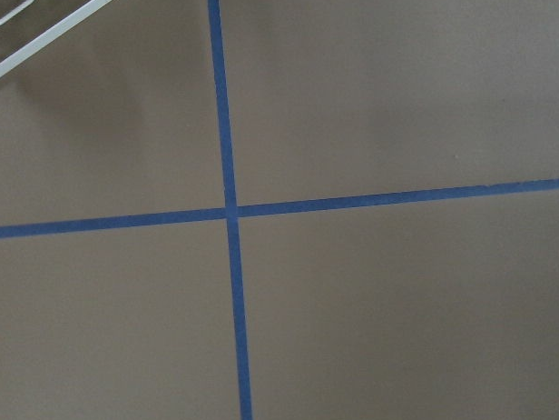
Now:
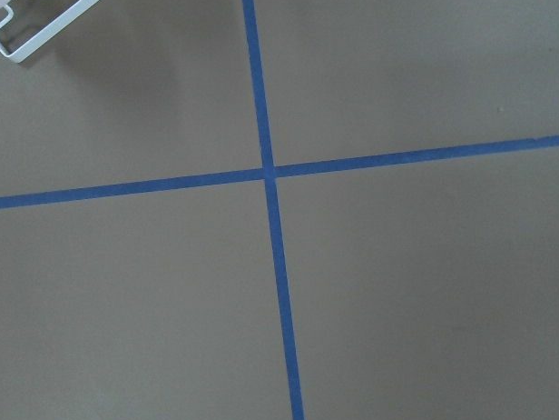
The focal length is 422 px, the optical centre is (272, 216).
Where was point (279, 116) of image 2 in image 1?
[243, 157]
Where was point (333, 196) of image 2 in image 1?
[294, 237]
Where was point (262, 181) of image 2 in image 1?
[224, 220]
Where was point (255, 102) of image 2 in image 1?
[219, 142]
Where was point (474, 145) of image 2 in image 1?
[430, 190]
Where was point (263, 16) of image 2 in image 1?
[229, 58]
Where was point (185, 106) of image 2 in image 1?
[148, 143]
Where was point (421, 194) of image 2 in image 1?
[379, 236]
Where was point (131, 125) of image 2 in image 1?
[92, 160]
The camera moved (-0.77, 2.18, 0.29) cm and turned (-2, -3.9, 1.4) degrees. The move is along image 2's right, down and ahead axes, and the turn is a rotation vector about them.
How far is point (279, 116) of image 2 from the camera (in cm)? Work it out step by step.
In image 1: (243, 157)
Lens distortion: small
Corrected for the turn = (243, 157) rotated by (2, 3.9, -1.4) degrees = (270, 142)
Shift in y = 142 − 116 = 26 px
Pixels from centre = 142 − 216 = -74 px
Depth = (focal length × move down − pixels from centre × move ahead) / shift = (422 × 2.18 − (-74) × 0.29) / 26 = (919.96 − (-21.46)) / 26 = 941.42 / 26 = 36.2 cm
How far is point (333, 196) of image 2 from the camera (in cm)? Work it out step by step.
In image 1: (294, 237)
Lens distortion: small
Corrected for the turn = (294, 237) rotated by (2, 3.9, -1.4) degrees = (323, 221)
Shift in y = 221 − 196 = 25 px
Pixels from centre = 221 − 216 = 5 px
Depth = (focal length × move down − pixels from centre × move ahead) / shift = (422 × 2.18 − 5 × 0.29) / 25 = (919.96 − 1.45) / 25 = 918.51 / 25 = 36.7 cm
